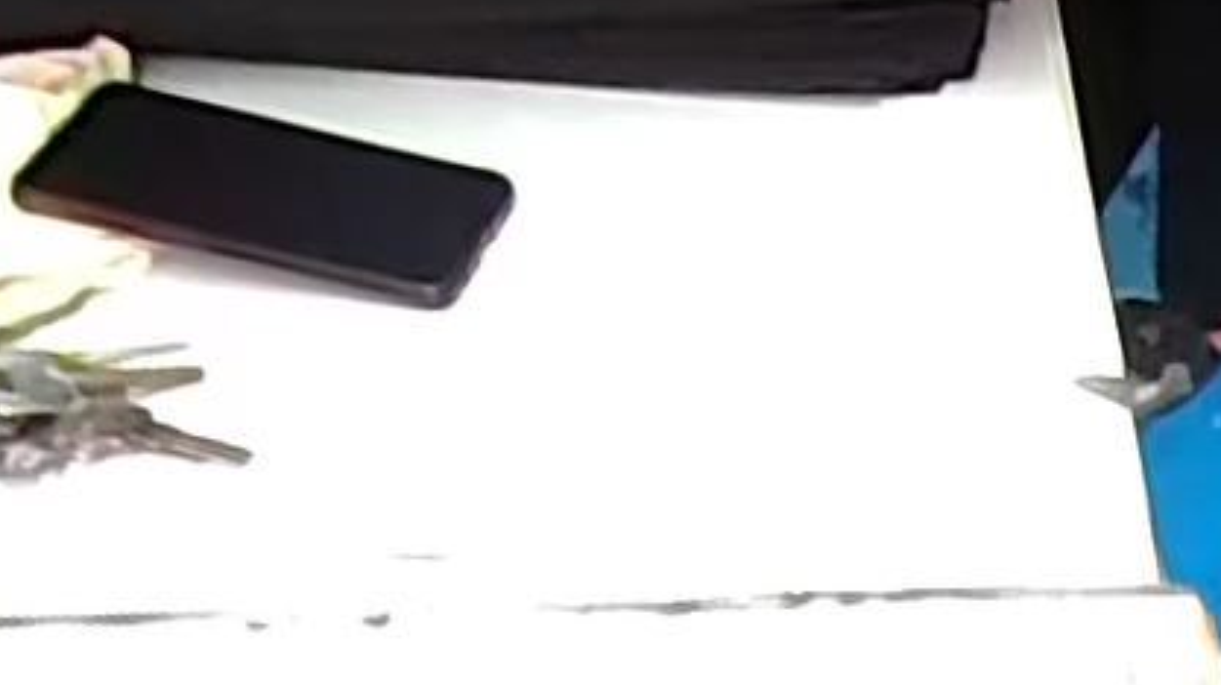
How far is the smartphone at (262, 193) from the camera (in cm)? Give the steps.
Opposite edges: (46, 139), (489, 247)
Real size across the line of sight ≈ 16.6 cm
Apparent size = √((489 - 46)² + (247 - 139)²) = 456 px
Focal length ≈ 1870 px
Distance from the camera = focal length · real size / apparent size = 1870 · 16.6 / 456 = 68.1 cm
